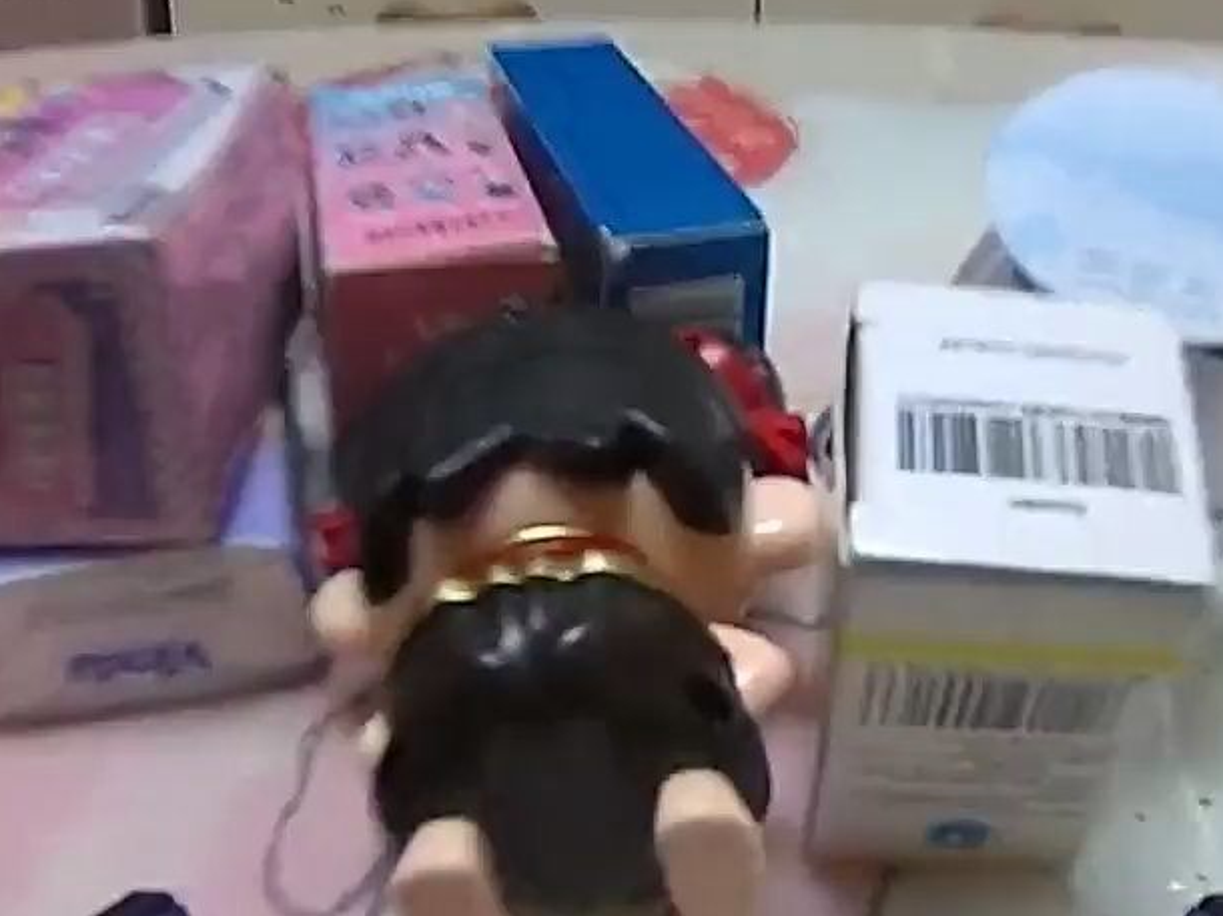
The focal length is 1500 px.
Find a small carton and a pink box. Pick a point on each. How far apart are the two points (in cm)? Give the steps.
Small carton: pixel (1019, 462), depth: about 13.3 cm
Pink box: pixel (27, 317), depth: about 16.1 cm
Gap in the image plane: about 10.9 cm
Depth gap = 16.1 - 13.3 = 2.8 cm
Total distance = sqrt(gap in the image plane^2 + depth gap^2) = sqrt(10.9^2 + 2.8^2) = 11.3 cm
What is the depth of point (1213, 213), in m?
0.157
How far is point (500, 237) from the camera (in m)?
0.211
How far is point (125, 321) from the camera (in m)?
0.164
